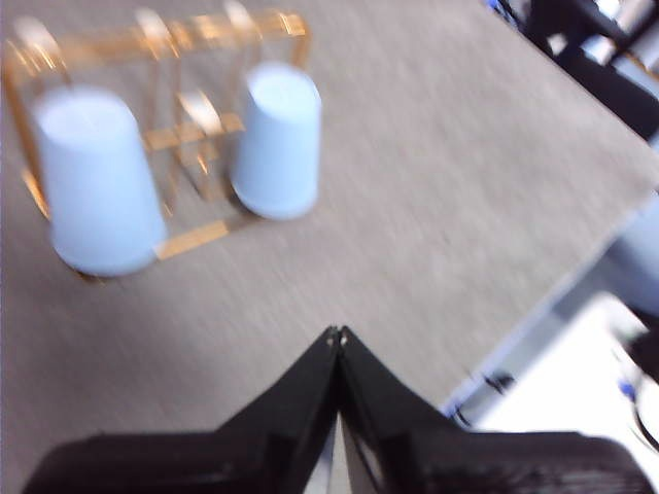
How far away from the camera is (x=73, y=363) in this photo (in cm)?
36.2

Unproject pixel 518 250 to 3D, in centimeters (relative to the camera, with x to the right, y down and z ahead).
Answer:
(22.0, 0.4, 57.0)

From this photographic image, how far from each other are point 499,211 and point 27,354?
522 mm

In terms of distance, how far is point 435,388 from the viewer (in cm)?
43.8

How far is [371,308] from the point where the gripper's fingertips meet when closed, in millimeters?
337

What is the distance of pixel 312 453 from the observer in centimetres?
9.1

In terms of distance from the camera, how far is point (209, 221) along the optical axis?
46.5 centimetres

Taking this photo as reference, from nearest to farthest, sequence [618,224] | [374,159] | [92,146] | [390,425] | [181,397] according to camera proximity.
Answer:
[390,425] → [92,146] → [181,397] → [374,159] → [618,224]

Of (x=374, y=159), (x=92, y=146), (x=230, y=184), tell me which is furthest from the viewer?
(x=374, y=159)

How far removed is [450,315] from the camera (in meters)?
0.49

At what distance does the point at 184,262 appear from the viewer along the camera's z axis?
43.4 centimetres

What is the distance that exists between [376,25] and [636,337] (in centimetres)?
57.9

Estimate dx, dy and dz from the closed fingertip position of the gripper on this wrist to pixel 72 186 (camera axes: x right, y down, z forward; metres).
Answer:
(-0.175, -0.067, 0.179)

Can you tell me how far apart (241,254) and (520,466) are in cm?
42.0

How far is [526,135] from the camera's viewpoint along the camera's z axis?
2.333 feet

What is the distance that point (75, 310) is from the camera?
38.3 centimetres

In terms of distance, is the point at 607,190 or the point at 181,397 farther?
the point at 607,190

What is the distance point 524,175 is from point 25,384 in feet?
2.02

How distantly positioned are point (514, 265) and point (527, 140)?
0.25m

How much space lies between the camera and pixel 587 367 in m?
0.50

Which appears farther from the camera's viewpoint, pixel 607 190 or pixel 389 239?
pixel 607 190

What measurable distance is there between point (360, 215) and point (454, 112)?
0.889ft

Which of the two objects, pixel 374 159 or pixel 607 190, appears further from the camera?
pixel 607 190

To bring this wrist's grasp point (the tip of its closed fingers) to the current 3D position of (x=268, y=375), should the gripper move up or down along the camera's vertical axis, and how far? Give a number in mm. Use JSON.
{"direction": "down", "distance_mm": 82}

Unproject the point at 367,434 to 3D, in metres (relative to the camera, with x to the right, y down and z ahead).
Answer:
(0.005, 0.033, 0.083)

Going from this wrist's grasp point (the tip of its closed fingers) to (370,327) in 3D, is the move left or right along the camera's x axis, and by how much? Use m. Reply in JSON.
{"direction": "right", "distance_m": 0.032}

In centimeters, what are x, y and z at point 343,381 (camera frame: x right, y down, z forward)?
(0.1, 3.0, 10.6)
